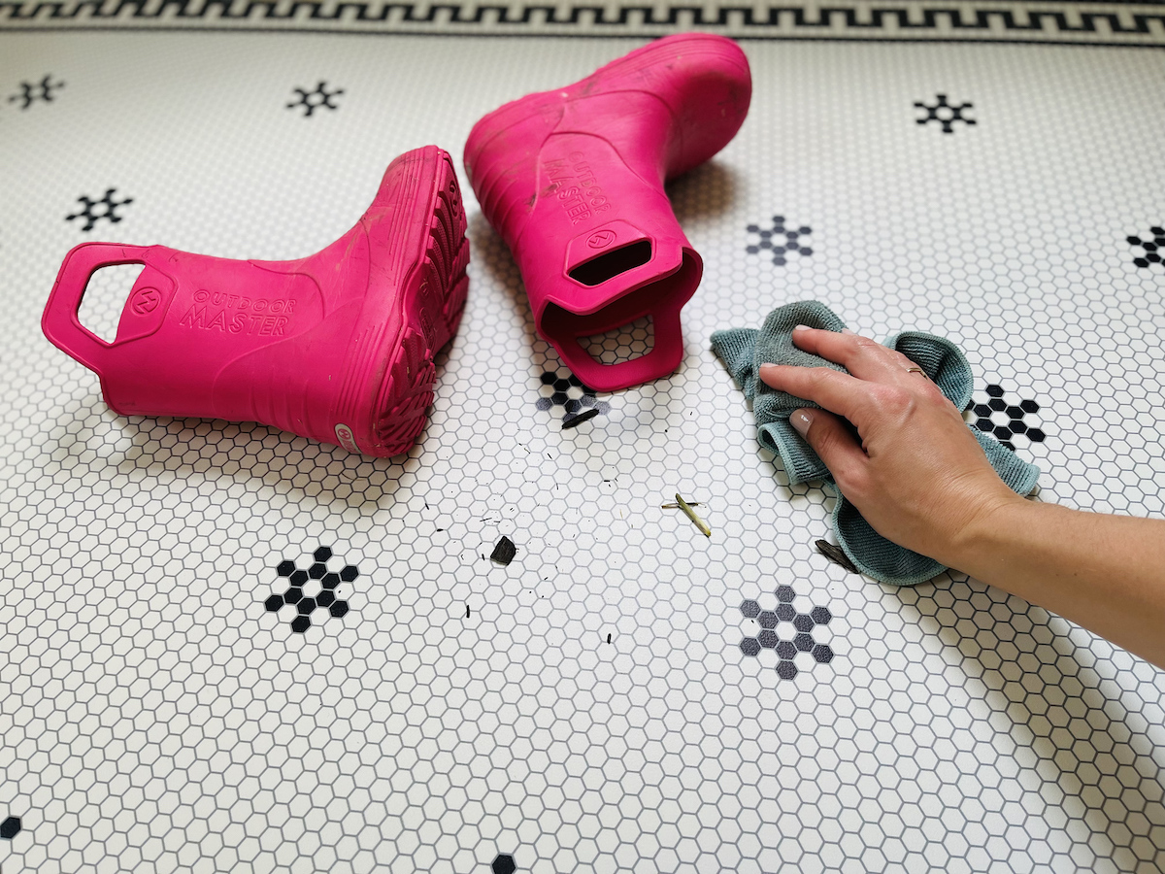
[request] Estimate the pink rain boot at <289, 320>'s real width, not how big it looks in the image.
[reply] Maybe 4.4 inches.
